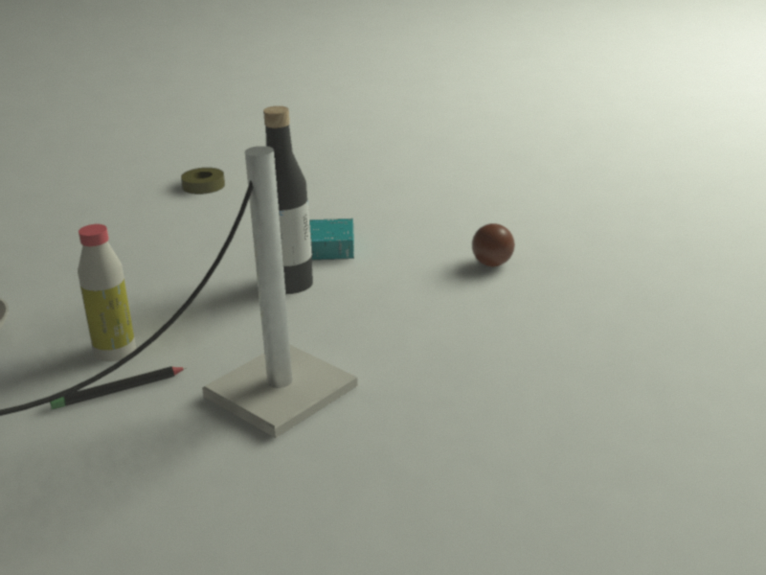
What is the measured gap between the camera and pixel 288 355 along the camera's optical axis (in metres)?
1.006

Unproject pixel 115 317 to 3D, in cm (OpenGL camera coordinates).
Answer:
(-29.6, -3.3, -107.5)

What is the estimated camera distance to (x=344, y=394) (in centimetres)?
102.5

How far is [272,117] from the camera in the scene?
3.716ft

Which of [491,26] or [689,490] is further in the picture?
[491,26]

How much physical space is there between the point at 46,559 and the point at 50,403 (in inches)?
8.95

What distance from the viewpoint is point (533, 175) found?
1555 mm

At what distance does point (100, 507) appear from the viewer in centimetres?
88.0

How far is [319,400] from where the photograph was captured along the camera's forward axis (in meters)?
0.996

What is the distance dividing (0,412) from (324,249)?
59.1 centimetres

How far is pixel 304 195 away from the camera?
1182mm

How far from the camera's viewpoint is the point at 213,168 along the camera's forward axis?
1569 mm

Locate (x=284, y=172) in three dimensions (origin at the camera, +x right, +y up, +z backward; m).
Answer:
(-0.117, 0.137, -1.158)

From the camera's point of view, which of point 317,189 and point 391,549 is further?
point 317,189

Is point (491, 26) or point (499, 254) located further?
point (491, 26)

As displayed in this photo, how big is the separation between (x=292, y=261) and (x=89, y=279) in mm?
259

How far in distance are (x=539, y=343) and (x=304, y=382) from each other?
0.910 ft
